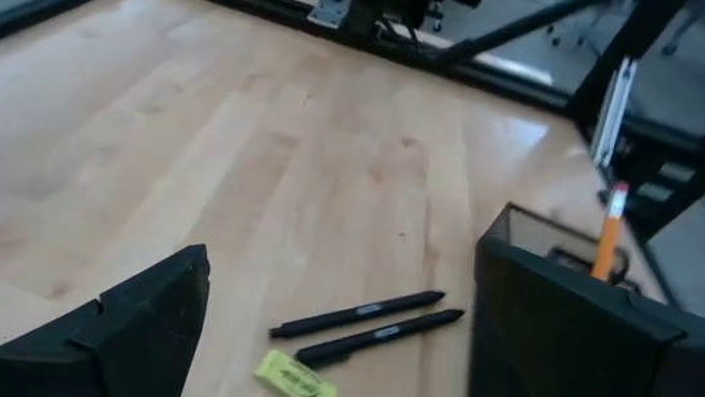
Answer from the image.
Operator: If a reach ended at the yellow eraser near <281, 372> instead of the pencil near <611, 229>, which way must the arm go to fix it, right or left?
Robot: right
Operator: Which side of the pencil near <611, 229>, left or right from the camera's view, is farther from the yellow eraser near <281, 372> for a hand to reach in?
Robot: right
